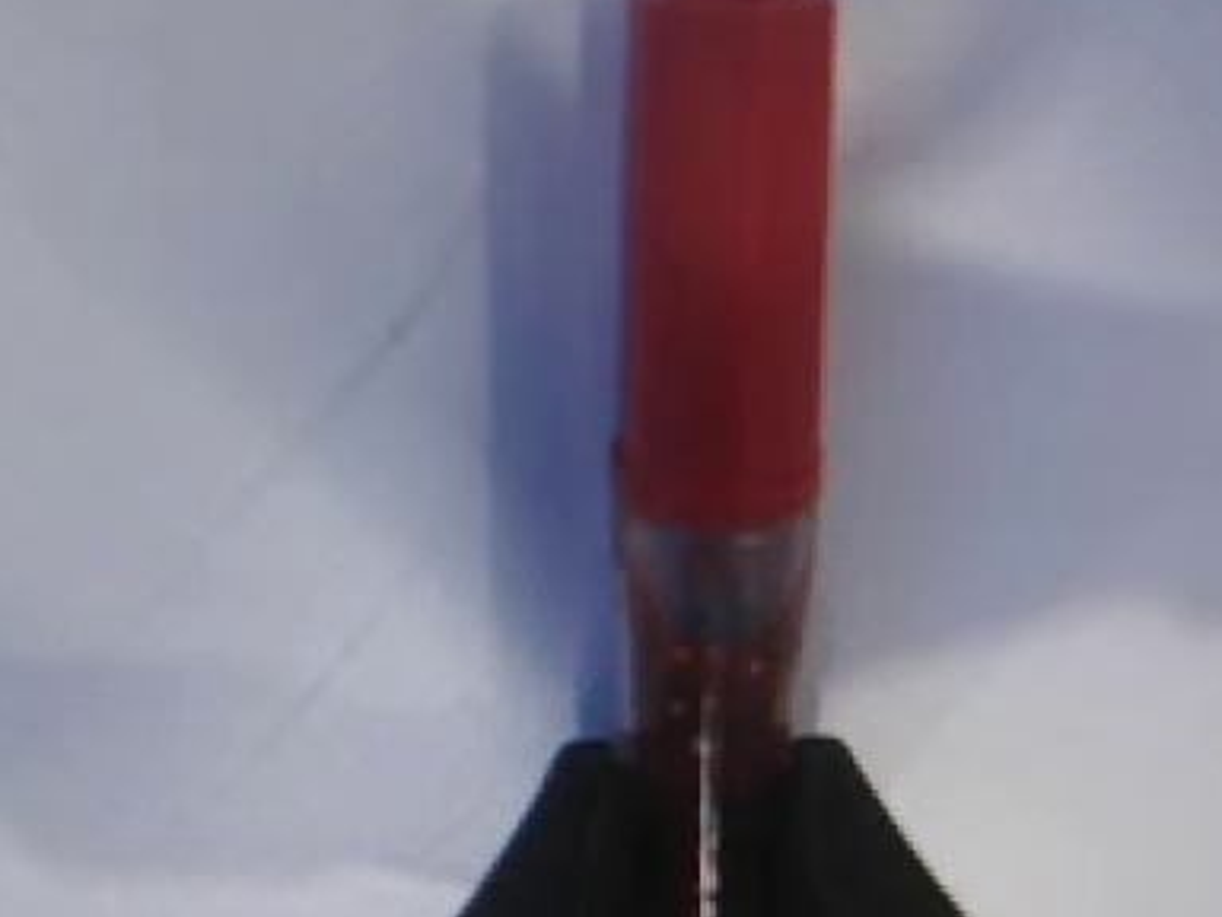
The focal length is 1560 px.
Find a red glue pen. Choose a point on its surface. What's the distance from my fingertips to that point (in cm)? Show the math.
Where the fingertips would meet: pixel (692, 785), depth ≈ 12.1 cm
Red glue pen: pixel (733, 49), depth ≈ 8.9 cm
Forward = object depth - fingertip depth = 8.9 - 12.1 = -3.2 cm
Right of the fingertips ≈ 0.3 cm
Down from the fingertips ≈ -4.9 cm
Straight-line distance = sqrt(forward^2 + right^2 + down^2) = sqrt((-3.2)^2 + 0.3^2 + (-4.9)^2) = 5.9 cm
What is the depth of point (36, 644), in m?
0.118
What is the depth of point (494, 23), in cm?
9.7
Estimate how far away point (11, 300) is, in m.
0.105
